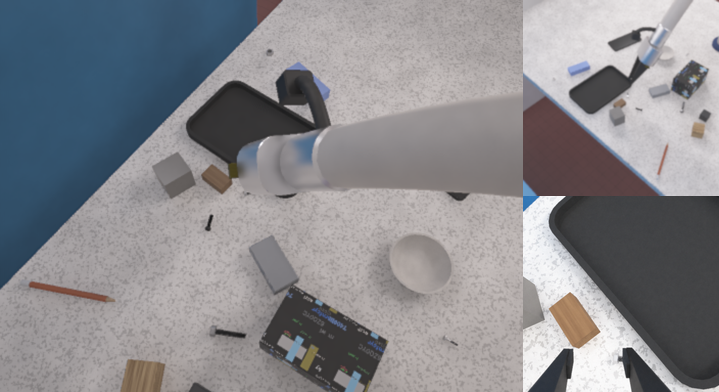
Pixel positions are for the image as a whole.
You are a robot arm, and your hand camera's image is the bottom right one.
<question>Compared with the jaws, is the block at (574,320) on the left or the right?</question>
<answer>In this image, the block at (574,320) sits on the gripper's left.</answer>
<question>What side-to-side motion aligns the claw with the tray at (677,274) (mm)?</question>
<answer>The lateral offset of the tray at (677,274) from the gripper fingertips is 70 millimeters right.</answer>
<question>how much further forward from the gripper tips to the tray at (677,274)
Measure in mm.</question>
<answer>Looking down the gripper's axis, the fingertips are behind the tray at (677,274) by 89 millimeters.</answer>
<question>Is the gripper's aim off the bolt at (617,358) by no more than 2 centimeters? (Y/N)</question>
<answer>N</answer>
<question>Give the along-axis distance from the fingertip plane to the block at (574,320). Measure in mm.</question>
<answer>The fingertips would draw level with the block at (574,320) after a forward move of 80 millimeters.</answer>
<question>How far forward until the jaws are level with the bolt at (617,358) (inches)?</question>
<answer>For the fingertips to be even with the bolt at (617,358), the arm must advance 2.4 inches.</answer>
